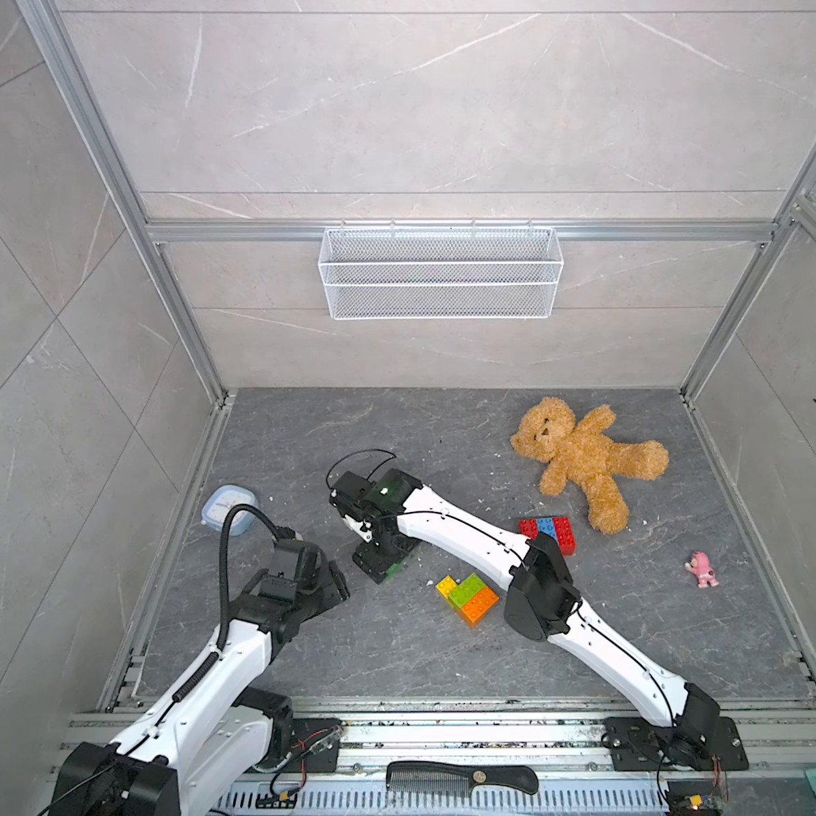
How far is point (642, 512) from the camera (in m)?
1.017
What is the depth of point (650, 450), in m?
0.925
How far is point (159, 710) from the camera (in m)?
0.471
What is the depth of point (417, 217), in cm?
92.7
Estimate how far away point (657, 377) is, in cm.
125.6
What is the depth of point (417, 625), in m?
0.872
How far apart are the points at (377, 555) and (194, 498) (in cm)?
47.9
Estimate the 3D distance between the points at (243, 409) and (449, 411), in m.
0.497
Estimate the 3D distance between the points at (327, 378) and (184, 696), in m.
0.866
